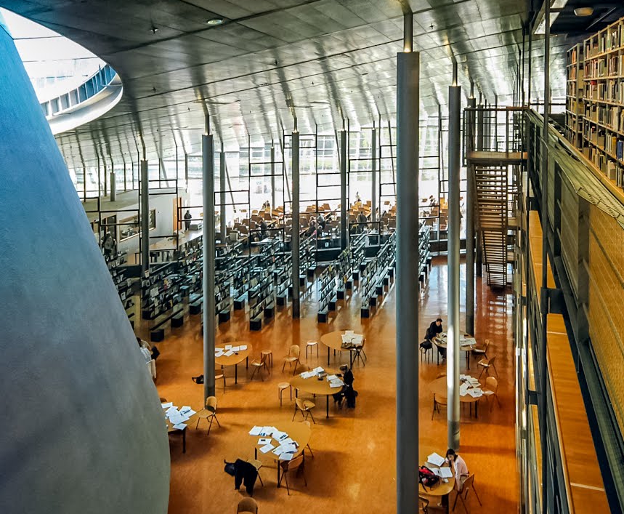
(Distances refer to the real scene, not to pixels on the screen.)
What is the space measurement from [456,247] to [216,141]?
1090 cm

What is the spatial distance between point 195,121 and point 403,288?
25.2 feet

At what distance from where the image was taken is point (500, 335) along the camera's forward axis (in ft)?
38.4

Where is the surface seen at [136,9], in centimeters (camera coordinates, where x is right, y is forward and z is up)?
(-115, 420, 162)

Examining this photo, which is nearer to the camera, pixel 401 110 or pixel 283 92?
pixel 401 110

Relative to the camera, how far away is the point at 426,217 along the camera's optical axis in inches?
763

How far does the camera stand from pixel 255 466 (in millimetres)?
6965

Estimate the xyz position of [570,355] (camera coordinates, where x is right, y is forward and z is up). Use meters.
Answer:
(1.21, 2.90, -0.46)

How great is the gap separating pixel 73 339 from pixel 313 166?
55.0 feet

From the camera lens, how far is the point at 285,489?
6.80m

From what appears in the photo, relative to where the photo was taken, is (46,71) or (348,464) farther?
(46,71)

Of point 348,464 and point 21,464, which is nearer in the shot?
point 21,464

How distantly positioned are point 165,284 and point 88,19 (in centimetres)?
1044

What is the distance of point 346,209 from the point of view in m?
17.6

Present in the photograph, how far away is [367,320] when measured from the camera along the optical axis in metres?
13.0

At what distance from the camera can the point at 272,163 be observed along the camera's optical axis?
50.4ft

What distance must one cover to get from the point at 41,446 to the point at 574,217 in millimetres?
2188

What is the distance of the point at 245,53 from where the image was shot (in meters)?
6.06

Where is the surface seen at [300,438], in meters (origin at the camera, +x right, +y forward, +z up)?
(-0.13, 7.22, -2.09)

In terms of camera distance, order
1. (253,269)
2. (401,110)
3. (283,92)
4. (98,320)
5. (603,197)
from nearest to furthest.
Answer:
(603,197) → (98,320) → (401,110) → (283,92) → (253,269)

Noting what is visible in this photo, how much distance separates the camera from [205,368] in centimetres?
907

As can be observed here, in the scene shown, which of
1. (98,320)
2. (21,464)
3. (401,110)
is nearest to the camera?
(21,464)

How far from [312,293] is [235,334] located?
3636mm
